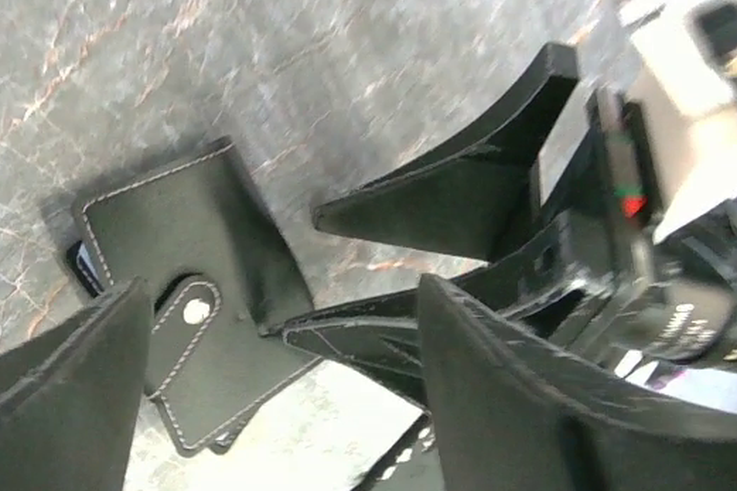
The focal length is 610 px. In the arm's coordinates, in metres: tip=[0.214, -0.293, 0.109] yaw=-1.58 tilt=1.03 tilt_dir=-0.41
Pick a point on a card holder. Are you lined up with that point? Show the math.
Card holder: at (176, 241)
Where the gripper would land if it went straight down: (160, 272)
Error right in the picture ≈ 0.006 m
Error up in the picture ≈ 0.011 m
Picture right, in the arm's axes = (cos(yaw), sin(yaw)) = (cos(-1.58), sin(-1.58)) = (-0.009, -1.000)
Picture up, in the arm's axes = (-sin(yaw), cos(yaw)) = (1.000, -0.009)
Move = error right · picture right + error up · picture up = 0.006 · (-0.009, -1.000) + 0.011 · (1.000, -0.009) = (0.011, -0.006) m
Target = tip + move = (0.214, -0.293) + (0.011, -0.006) = (0.225, -0.299) m
Length of the move = √(0.011² + (-0.006)²) = 0.013 m
Lined up (within 0.02 m)? 0.013 < 0.02, so yes
